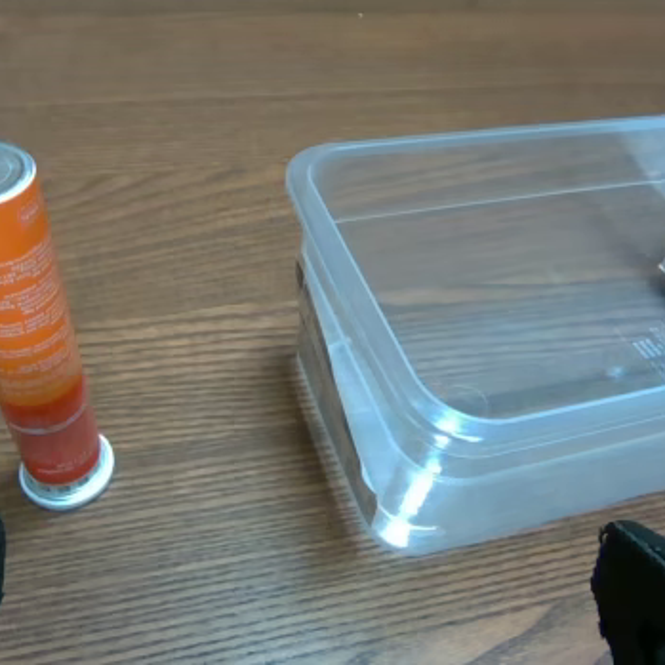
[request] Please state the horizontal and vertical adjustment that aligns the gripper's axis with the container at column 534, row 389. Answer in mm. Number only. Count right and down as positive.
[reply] 110, 82
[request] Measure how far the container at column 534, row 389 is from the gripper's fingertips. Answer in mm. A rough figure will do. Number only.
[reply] 222
